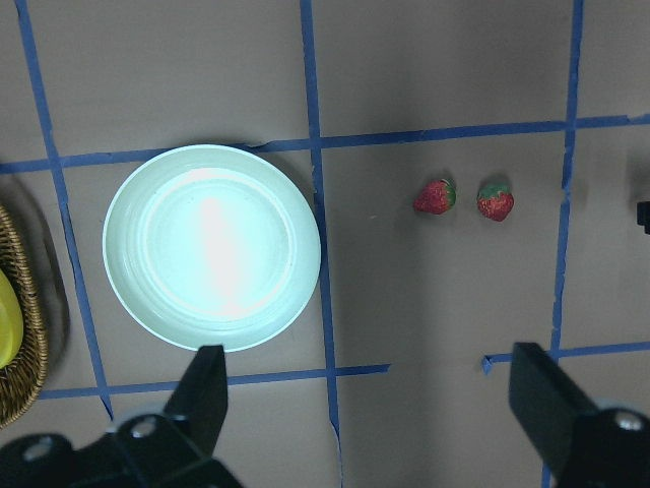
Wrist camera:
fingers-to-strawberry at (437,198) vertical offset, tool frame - 0.022 meters up.
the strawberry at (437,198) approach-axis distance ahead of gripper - 0.280 meters.
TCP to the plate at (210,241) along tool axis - 0.289 meters.
